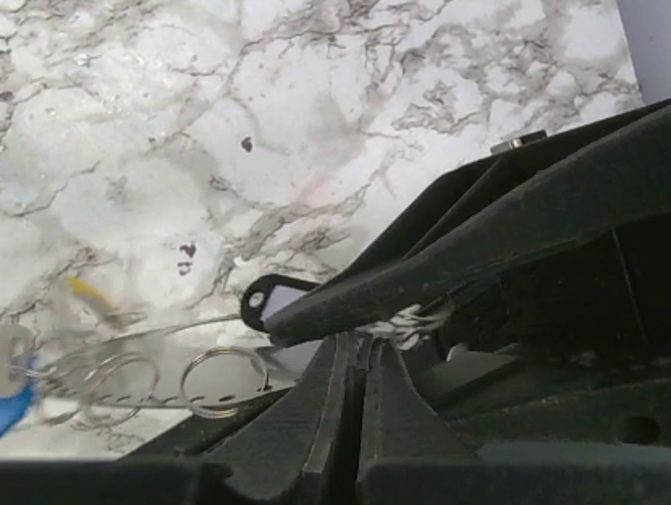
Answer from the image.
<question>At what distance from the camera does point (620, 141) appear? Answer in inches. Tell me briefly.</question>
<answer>Somewhere near 4.9 in.</answer>
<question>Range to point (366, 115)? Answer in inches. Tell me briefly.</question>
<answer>18.5 in or so.</answer>
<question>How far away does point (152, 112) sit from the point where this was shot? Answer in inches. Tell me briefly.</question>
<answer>Close to 15.3 in.</answer>
